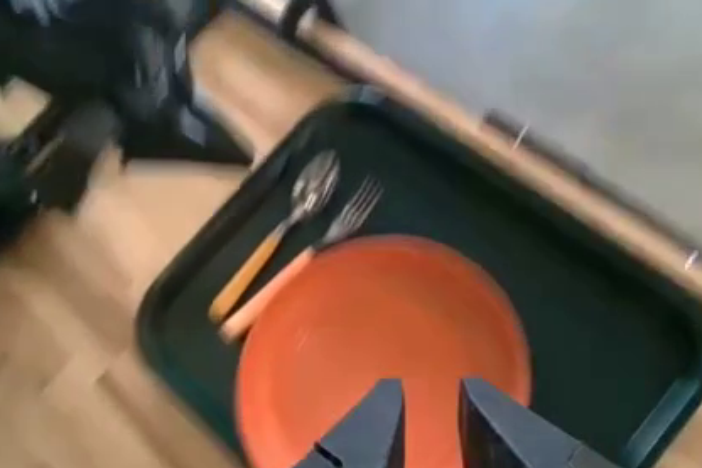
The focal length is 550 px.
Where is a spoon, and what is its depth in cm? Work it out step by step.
Location: (316, 183)
Endpoints: (229, 312), (336, 154)
Apparent size = √((336 − 229)² + (312 − 154)²) = 191 px
Real size ≈ 19.3 cm
Distance from the camera = focal length × real size ÷ apparent size = 550 × 19.3 ÷ 191 = 55.6 cm
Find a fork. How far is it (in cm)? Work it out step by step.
Location: (353, 213)
Endpoints: (226, 341), (379, 184)
Apparent size = √((379 − 226)² + (341 − 184)²) = 219 px
Real size ≈ 21.7 cm
Distance from the camera = focal length × real size ÷ apparent size = 550 × 21.7 ÷ 219 = 54.5 cm
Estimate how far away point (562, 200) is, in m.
0.505
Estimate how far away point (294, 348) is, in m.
0.508
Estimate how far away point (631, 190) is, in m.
1.391
